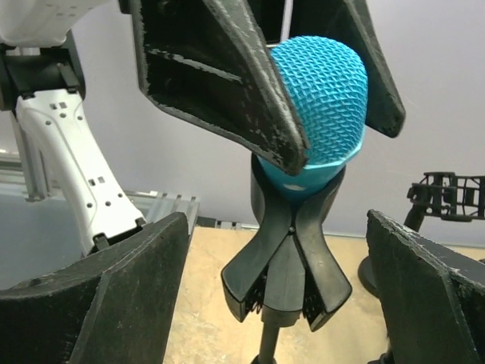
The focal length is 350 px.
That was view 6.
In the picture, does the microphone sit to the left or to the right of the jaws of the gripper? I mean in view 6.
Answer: right
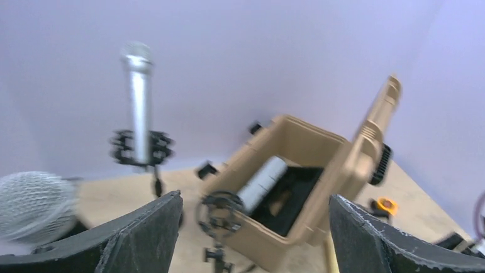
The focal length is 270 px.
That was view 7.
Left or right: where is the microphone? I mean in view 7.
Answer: left
